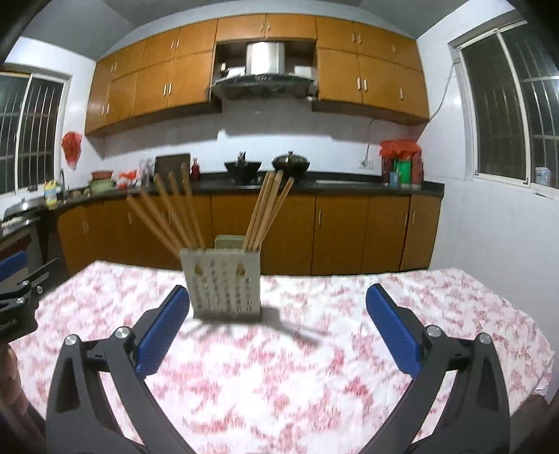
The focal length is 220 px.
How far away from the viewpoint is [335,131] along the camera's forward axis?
1926mm

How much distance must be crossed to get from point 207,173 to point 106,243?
125.6cm

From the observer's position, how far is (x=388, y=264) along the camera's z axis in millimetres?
1667

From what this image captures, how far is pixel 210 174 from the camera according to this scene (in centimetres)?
201.8

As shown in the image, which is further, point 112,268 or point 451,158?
point 451,158

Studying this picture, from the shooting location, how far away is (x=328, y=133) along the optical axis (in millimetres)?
1934

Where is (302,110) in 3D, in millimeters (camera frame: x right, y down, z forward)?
(242, -1156, 1878)

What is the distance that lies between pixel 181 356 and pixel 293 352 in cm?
17.7

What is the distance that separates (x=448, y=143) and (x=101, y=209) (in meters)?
3.202

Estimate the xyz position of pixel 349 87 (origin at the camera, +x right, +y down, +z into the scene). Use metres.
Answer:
(0.606, -1.193, 1.474)

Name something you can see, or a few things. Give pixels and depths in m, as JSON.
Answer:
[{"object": "tablecloth", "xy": [314, 366], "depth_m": 0.264}, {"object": "holder", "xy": [223, 282], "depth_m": 0.341}]

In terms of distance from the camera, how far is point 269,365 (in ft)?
0.879

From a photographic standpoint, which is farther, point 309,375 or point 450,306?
point 450,306

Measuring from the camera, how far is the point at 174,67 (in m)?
1.393

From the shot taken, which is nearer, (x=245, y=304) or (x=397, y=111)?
(x=245, y=304)

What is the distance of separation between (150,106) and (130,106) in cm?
27.1

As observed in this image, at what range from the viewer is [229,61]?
170.1cm

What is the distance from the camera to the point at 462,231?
4.069ft
